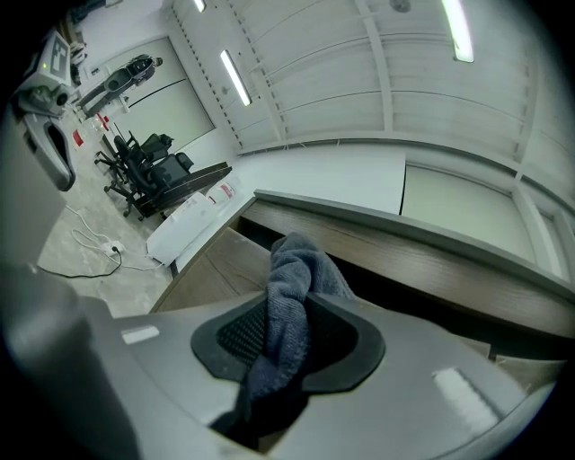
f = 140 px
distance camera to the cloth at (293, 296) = 9.7 centimetres
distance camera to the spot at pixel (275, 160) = 204.1 centimetres
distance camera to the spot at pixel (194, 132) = 240.5 centimetres
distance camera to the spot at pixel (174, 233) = 104.1 centimetres
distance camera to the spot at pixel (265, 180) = 162.3 centimetres
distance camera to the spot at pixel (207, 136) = 257.0 centimetres
